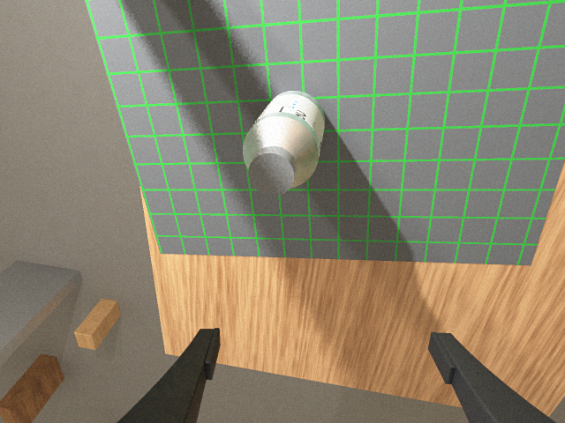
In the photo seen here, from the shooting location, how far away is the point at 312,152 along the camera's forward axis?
25.6 cm

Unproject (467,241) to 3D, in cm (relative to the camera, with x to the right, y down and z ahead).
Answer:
(18.6, 3.0, 37.0)

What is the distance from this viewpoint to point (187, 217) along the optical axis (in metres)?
0.409

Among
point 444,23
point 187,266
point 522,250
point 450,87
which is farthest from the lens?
point 187,266

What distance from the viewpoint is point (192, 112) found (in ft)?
1.137

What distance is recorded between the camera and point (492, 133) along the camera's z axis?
1.031ft

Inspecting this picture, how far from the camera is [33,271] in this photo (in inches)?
68.51

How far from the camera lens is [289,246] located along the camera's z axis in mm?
407

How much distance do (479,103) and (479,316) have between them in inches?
9.63

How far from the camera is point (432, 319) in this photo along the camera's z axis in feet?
1.407

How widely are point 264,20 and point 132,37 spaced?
118 mm

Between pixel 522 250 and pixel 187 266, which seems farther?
pixel 187 266

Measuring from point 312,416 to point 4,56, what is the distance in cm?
220.0

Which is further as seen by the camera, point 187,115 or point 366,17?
point 187,115

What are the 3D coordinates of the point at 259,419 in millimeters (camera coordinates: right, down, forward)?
(-138, 1231, 2175)

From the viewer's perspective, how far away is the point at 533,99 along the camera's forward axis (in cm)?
29.6

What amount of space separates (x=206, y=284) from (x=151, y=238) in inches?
3.43
